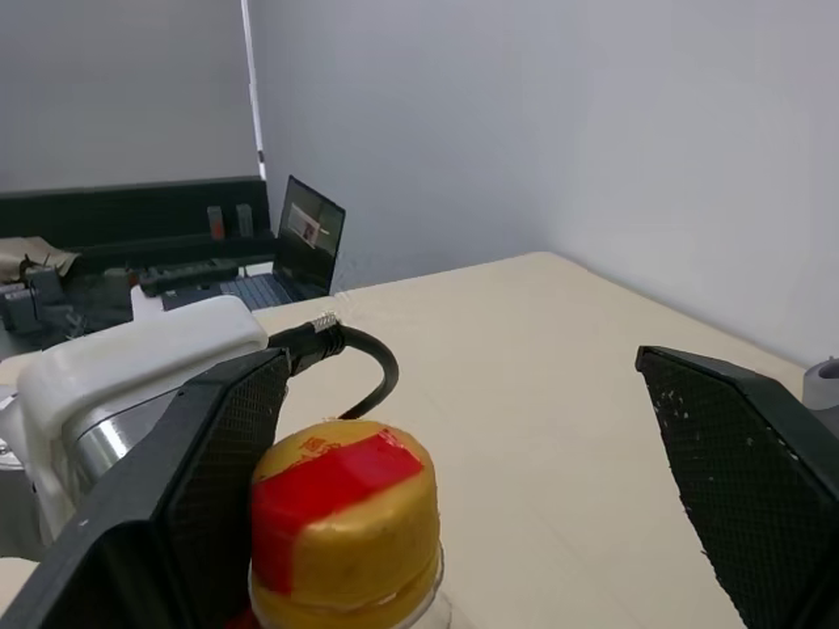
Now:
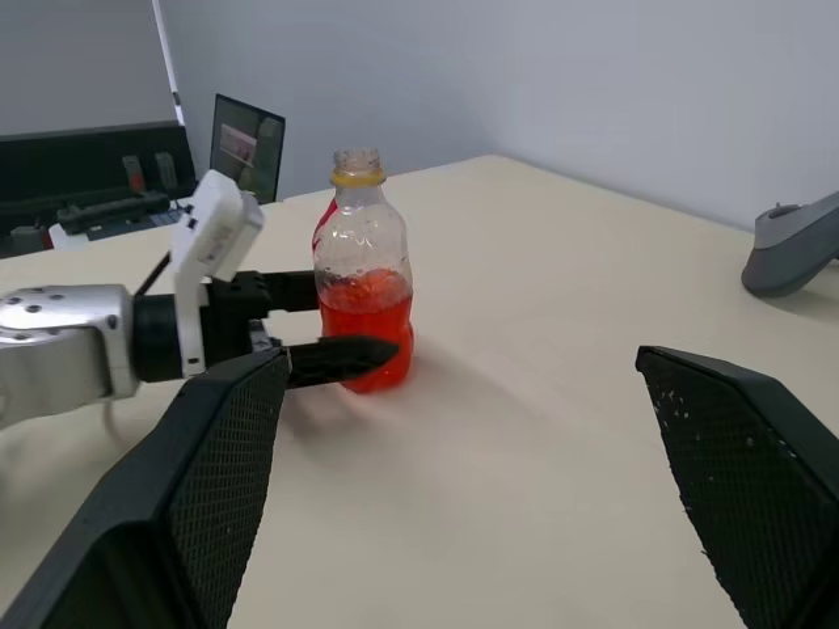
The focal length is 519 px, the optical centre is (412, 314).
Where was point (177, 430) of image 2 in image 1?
on the gripper
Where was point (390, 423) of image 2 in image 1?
hidden
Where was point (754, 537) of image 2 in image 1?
on the gripper
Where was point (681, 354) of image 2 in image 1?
on the gripper
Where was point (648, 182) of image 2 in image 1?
[705, 304]
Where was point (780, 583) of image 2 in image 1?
on the gripper
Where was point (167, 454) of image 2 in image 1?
on the gripper
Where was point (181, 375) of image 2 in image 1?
hidden
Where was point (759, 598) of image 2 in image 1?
on the gripper
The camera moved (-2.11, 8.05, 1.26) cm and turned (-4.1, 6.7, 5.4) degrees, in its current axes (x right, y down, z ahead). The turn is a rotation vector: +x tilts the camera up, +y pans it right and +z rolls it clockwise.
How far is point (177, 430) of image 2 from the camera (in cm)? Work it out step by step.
In image 1: it moves with the camera, so can't triangulate
Depth ~ 6.6 cm
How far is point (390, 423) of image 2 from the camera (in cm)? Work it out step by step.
In image 1: hidden, so can't triangulate
Depth ~ 32.1 cm
